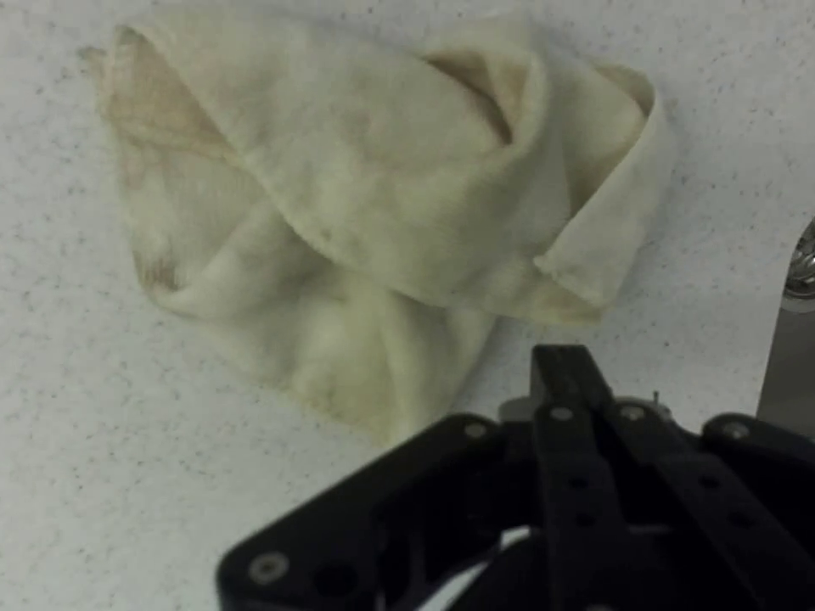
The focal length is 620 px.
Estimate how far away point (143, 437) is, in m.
0.249
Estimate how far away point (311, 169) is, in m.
0.201
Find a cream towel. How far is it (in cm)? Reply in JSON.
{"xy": [385, 193], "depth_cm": 20.5}
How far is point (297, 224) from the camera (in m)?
0.206
